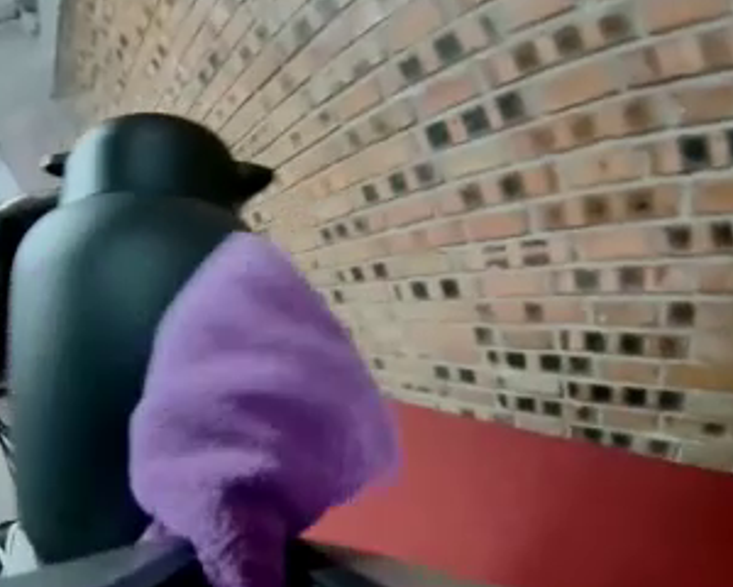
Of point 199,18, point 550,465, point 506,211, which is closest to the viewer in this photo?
point 550,465

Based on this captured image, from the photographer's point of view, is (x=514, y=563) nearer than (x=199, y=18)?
Yes

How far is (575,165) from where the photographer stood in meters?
0.564

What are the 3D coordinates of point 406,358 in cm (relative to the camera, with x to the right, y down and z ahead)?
(11.5, 17.7, 103.7)

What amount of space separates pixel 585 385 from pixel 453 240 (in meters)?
0.391

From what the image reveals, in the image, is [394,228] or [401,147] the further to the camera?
[394,228]

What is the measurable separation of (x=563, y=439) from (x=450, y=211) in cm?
44.1

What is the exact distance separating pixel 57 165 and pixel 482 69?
0.606m

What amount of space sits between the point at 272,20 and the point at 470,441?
899 millimetres

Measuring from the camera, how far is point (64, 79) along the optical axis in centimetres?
139.5

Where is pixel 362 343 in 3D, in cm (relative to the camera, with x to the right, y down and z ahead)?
(-0.8, 15.0, 112.5)

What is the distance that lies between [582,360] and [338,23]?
77.6 centimetres

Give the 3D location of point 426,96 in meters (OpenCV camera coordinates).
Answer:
(0.116, -0.342, 0.641)

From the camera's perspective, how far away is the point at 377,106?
70.2cm

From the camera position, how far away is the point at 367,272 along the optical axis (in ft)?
3.155

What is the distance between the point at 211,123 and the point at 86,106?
1.074 m

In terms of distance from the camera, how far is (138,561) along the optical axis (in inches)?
2.40

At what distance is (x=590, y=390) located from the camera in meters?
0.725

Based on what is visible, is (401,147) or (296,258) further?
(296,258)

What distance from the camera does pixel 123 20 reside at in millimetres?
930

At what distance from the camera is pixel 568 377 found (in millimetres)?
748

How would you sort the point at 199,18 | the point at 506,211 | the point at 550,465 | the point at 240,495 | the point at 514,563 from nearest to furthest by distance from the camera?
the point at 240,495
the point at 514,563
the point at 550,465
the point at 506,211
the point at 199,18

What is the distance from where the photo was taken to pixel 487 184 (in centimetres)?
66.7
